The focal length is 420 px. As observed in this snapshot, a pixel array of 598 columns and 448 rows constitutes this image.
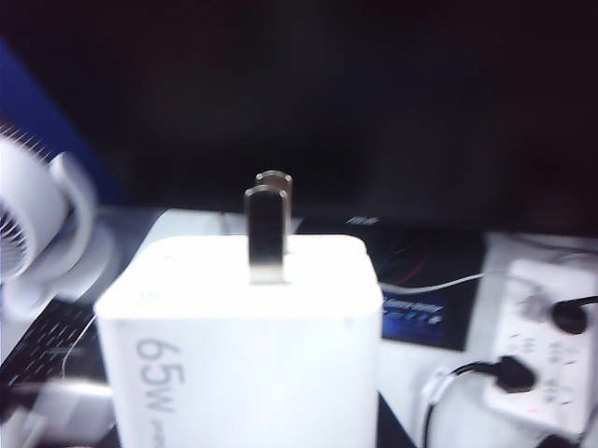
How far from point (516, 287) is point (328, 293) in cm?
50.2

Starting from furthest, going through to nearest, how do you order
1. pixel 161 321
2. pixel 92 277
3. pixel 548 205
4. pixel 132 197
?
pixel 92 277, pixel 132 197, pixel 548 205, pixel 161 321

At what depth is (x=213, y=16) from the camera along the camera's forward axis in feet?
1.072

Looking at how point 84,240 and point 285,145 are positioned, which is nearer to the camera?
point 285,145

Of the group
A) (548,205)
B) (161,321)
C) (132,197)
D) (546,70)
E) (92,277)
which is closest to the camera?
(161,321)

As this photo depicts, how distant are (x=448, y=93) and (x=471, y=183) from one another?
99 millimetres

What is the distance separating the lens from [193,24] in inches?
13.28

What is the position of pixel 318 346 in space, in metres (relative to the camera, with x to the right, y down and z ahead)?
(0.002, 0.020, 0.070)

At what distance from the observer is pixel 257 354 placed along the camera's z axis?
70 millimetres

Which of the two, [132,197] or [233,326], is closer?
[233,326]

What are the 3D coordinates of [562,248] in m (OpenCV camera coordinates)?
(0.334, 0.034, 0.553)

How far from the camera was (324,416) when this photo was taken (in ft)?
0.244

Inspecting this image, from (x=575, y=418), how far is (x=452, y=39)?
0.366m

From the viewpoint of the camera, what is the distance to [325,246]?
0.090 m

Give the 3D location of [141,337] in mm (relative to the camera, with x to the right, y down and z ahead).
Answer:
(-26, 19, 69)

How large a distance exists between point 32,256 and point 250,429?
0.643m

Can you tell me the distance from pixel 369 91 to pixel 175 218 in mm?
514

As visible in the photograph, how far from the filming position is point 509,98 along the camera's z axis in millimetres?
312

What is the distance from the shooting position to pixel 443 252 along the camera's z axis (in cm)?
57.8

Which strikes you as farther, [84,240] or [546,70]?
[84,240]

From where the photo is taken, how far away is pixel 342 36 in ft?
1.010

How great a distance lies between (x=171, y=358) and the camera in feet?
0.231

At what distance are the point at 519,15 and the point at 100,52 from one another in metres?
0.340
